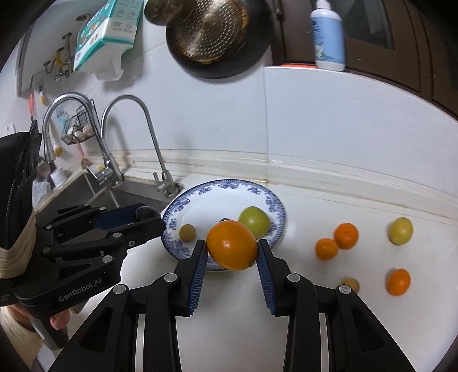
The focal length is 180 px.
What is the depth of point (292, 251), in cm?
24.2
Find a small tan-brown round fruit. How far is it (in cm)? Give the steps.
Position in the image: (187, 232)
Endpoints: (178, 233), (196, 233)
Size in pixels = 196 - 178 = 18 px
True size ≈ 2.9 cm
Depth = focal length × true size / size in pixels = 180 × 2.9 / 18 = 29.0 cm
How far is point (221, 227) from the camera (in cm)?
11.5
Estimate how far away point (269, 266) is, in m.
0.087
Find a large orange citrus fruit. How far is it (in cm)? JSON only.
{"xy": [232, 249], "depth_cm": 10.5}
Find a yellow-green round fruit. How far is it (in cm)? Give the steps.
Position in the image: (254, 221)
Endpoints: (244, 208), (268, 234)
Size in pixels = √((268 - 244)² + (234 - 208)²) = 35 px
True size ≈ 5.2 cm
Depth = focal length × true size / size in pixels = 180 × 5.2 / 35 = 26.7 cm
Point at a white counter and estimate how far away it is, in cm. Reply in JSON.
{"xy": [315, 206], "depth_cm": 31.2}
